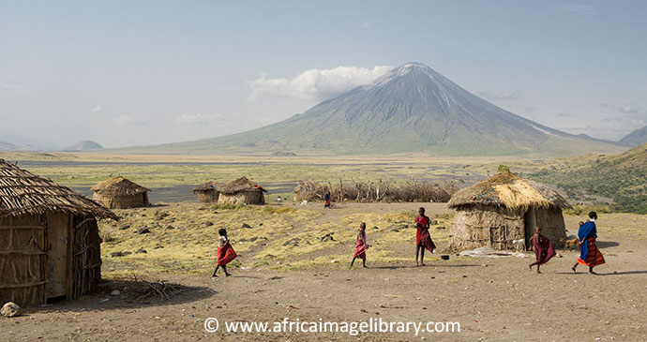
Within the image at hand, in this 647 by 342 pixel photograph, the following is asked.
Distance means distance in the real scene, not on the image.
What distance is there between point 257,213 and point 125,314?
2010cm

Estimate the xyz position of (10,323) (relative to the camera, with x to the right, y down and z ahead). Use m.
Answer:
(-5.13, 2.51, 8.23)

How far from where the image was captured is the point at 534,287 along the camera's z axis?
36.6 feet

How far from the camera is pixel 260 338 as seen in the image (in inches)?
307

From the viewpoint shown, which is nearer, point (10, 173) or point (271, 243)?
point (10, 173)

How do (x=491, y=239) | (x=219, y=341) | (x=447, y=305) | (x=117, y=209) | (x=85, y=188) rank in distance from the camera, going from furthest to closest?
1. (x=85, y=188)
2. (x=117, y=209)
3. (x=491, y=239)
4. (x=447, y=305)
5. (x=219, y=341)

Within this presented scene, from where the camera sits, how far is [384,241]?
1962 centimetres

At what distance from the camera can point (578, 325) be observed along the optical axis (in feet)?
27.2

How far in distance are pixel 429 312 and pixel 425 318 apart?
0.42 meters

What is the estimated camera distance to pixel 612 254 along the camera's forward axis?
15594 millimetres

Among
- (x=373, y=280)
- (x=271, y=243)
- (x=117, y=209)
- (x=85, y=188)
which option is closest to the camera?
(x=373, y=280)

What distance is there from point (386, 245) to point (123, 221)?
15442mm

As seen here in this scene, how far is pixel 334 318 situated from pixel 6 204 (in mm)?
6281

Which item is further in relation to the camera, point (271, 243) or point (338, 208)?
point (338, 208)

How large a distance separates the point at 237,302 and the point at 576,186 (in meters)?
51.9

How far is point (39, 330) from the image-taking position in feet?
26.0

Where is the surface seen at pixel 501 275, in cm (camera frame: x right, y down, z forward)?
(449, 263, 1268)

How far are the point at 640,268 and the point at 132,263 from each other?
14.6 metres

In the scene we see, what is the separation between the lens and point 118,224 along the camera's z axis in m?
26.3

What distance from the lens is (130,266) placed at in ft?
49.7

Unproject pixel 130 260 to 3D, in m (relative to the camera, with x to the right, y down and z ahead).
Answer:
(-6.50, 3.00, 16.92)

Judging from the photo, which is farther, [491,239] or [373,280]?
[491,239]

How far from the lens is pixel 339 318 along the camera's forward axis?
895cm
